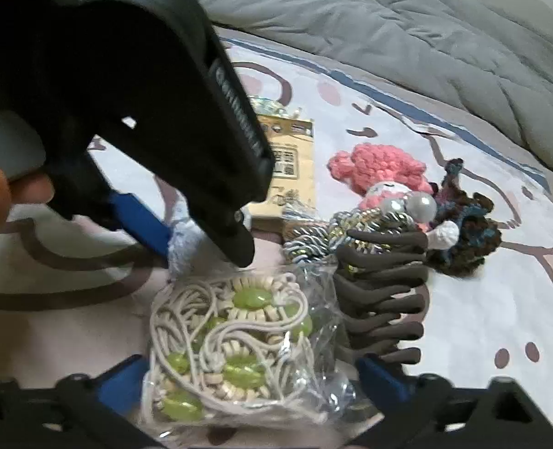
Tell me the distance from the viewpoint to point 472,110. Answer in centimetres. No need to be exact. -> The depth is 56 cm.
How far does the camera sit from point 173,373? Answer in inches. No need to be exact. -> I'd say 5 in.
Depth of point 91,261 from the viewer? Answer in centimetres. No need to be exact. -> The depth is 18 cm.
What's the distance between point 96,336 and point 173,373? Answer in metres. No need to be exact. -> Estimated: 0.06 m.
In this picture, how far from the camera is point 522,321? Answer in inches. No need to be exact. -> I'd say 9 in.
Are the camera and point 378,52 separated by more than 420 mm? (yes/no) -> Yes.
